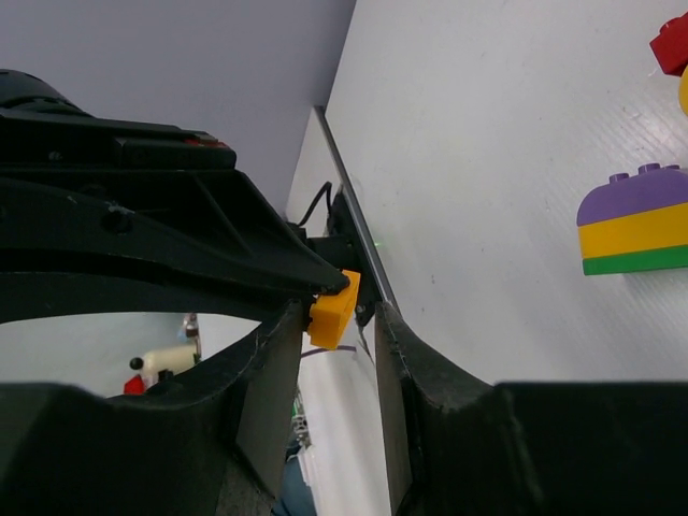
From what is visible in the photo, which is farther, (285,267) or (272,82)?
(272,82)

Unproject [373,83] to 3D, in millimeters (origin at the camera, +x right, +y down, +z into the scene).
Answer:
(27, -222, 541)

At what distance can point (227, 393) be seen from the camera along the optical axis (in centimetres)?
7.0

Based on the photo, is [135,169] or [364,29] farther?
[364,29]

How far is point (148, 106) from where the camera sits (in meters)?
0.672

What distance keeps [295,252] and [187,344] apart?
257.0 centimetres

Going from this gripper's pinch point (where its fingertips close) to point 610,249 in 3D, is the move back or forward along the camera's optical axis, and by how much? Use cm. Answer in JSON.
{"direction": "forward", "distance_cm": 7.6}

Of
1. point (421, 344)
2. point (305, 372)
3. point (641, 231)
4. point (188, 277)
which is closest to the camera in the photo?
point (421, 344)

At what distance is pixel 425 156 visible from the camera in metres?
0.442

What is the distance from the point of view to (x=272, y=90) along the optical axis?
2.307 feet

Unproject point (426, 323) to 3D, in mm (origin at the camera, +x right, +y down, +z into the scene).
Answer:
(79, 73, 456)

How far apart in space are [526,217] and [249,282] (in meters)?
0.241

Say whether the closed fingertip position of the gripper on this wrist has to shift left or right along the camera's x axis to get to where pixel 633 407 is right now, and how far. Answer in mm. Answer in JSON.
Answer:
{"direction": "right", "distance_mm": 27}

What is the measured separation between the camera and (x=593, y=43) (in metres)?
0.260

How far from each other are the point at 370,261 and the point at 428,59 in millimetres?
248

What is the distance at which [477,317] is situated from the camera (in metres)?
0.377

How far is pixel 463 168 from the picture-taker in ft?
1.259

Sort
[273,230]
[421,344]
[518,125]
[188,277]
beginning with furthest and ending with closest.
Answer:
[518,125] > [273,230] > [188,277] > [421,344]

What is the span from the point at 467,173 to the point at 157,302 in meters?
0.300

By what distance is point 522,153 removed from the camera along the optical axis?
318 mm

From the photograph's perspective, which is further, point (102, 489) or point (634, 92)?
point (634, 92)

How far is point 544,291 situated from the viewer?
1.005 feet

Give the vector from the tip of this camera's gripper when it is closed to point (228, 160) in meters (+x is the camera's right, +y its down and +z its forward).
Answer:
(-0.050, -0.061, 0.038)

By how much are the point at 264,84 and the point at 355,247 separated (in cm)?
32.5

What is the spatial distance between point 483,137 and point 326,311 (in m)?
0.272

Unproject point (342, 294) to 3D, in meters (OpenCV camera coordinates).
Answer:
(-0.004, 0.014, 0.159)

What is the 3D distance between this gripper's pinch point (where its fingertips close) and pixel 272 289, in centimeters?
2.5
